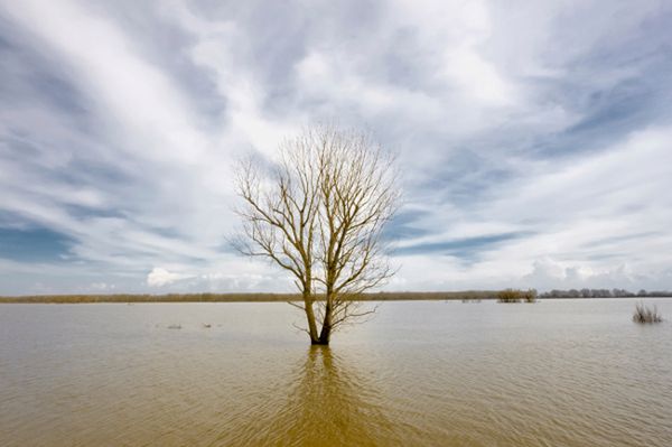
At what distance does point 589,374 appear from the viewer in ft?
38.7

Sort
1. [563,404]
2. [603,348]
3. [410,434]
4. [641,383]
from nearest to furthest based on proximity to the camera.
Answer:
[410,434]
[563,404]
[641,383]
[603,348]

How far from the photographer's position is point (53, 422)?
7.52 metres

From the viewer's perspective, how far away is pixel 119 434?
22.2ft

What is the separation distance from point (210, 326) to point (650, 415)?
27060 mm

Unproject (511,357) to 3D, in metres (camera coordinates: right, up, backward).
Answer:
(7.27, -5.58, -14.69)

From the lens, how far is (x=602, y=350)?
1630cm

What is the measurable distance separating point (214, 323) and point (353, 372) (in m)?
23.6

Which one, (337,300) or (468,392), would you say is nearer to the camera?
(468,392)

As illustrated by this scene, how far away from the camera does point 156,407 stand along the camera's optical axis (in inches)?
335

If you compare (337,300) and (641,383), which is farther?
(337,300)

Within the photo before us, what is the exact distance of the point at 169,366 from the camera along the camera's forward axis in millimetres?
13461

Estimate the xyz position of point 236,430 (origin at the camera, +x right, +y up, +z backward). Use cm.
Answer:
(-194, -405, -691)

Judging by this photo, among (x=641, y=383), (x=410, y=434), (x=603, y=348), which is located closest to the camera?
(x=410, y=434)

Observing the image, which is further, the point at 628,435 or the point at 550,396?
the point at 550,396

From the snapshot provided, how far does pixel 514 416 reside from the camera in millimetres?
7789

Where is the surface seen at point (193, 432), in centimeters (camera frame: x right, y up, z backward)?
(-275, -403, -681)

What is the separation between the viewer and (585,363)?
13.5m

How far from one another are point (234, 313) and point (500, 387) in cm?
4404

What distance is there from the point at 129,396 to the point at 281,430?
5274 mm

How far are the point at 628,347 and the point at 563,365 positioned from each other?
21.6 feet

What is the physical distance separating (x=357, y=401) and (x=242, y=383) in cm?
392

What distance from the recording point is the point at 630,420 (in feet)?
25.0
